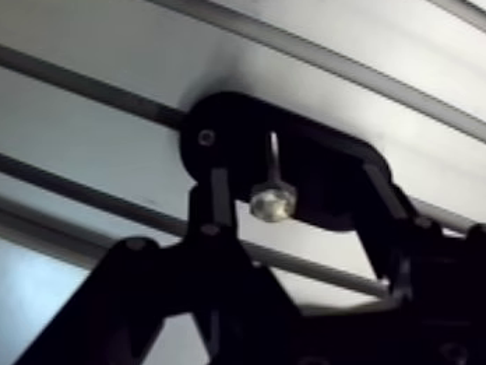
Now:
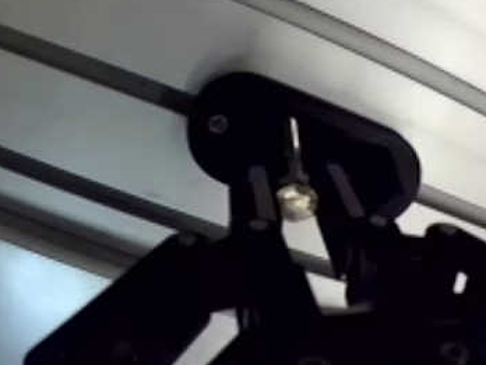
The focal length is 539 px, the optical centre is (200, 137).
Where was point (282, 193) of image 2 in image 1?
[261, 197]
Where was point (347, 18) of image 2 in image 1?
[322, 42]
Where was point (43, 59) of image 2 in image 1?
[51, 80]
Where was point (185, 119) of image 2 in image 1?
[177, 134]
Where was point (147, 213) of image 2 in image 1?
[144, 218]
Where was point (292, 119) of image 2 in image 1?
[273, 133]
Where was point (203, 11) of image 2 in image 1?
[193, 38]
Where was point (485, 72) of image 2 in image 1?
[453, 88]
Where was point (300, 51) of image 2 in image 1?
[281, 72]
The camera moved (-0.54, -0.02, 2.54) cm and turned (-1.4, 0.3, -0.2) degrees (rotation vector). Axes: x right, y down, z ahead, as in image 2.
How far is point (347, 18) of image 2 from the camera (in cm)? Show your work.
Match in image 1: (322, 42)
Lens distortion: too large to triangulate
Depth ~ 20.3 cm
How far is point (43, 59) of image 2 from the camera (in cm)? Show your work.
Match in image 1: (51, 80)
Lens distortion: too large to triangulate
Depth ~ 21.0 cm
